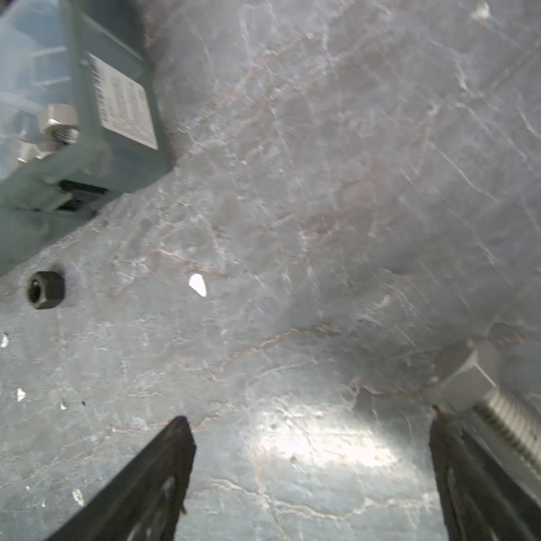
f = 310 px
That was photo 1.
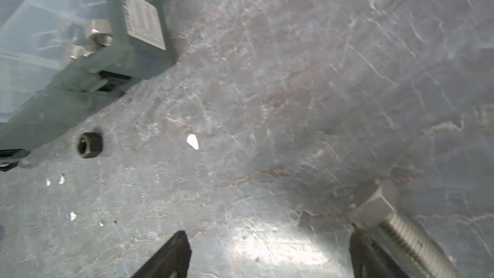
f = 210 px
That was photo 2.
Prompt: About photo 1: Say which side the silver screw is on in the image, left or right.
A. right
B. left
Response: A. right

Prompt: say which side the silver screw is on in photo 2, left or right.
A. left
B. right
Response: B. right

